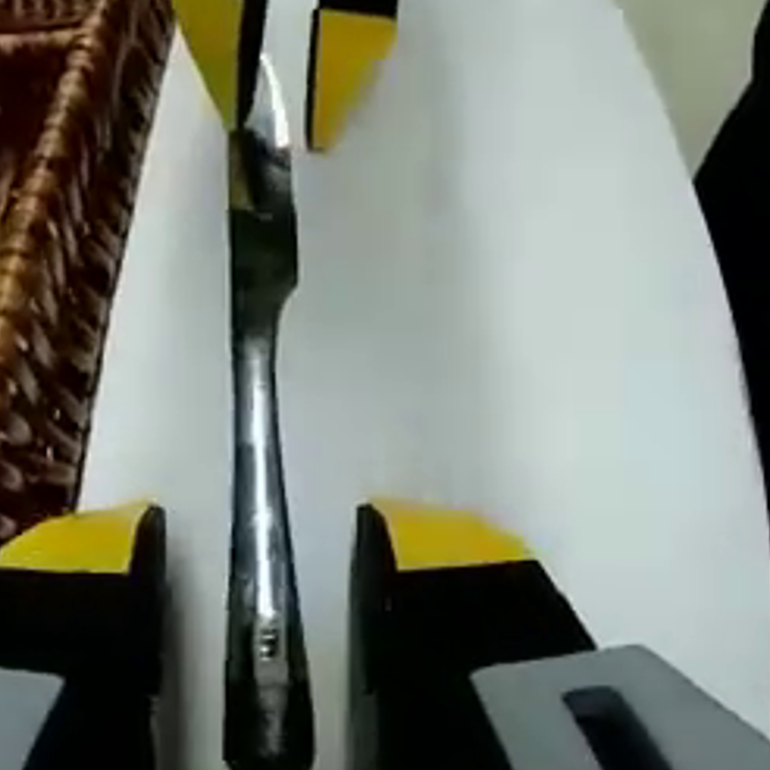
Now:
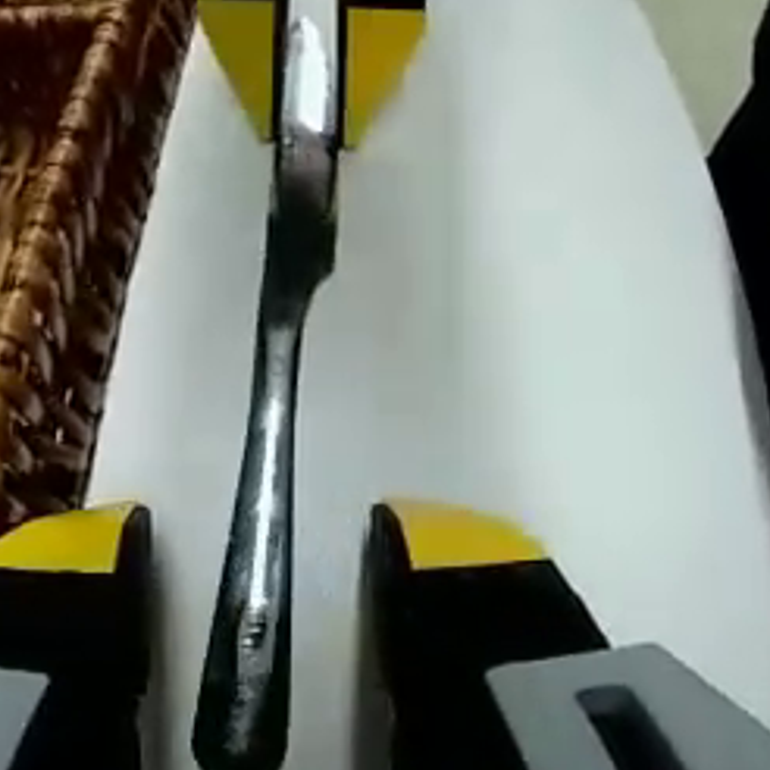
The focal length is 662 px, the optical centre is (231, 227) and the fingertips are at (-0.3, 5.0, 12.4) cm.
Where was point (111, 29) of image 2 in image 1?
[83, 56]
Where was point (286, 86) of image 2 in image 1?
[259, 99]
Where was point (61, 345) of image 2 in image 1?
[45, 366]
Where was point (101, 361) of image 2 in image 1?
[86, 379]
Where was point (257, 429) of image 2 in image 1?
[244, 443]
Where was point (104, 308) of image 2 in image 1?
[87, 327]
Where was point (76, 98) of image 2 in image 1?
[51, 127]
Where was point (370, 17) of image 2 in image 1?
[344, 21]
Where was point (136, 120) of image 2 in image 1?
[112, 143]
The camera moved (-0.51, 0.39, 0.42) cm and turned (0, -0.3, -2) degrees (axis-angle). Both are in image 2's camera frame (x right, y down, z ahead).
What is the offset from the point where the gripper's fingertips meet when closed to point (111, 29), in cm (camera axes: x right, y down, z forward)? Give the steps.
In image 1: (83, 56)
Lens distortion: small
Corrected for the turn = (83, 56) rotated by (0, 0.3, 2) degrees = (93, 51)
Disparity in y = 51 - 29 = 22 px
Pixels from centre = 51 - 227 = -176 px
Depth = (focal length * move down - pixels from centre * move ahead) / disparity = (662 * 0.39 - (-176) * 0.42) / 22 = (258.18 - (-73.92)) / 22 = 332.1 / 22 = 15.1 cm
Right of the camera ≈ -2.9 cm
Down from the camera ≈ -4.7 cm
From the fingertips = (right, down, depth) - fingertips = (-2.9, -4.7, 15.1) - (-0.3, 5.0, 12.4) = (-2.6, -9.7, 2.7) cm
Between the fingers? no
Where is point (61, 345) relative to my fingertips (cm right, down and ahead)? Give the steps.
In image 1: (45, 366)
Lens distortion: too large to triangulate
Depth by eye ≈ 13.0 cm
Right of the camera ≈ -3.5 cm
Down from the camera ≈ 2.4 cm
From the fingertips = (right, down, depth) - fingertips = (-3.5, 2.4, 13.0) - (-0.3, 5.0, 12.4) = (-3.2, -2.6, 0.6) cm
Between the fingers? no
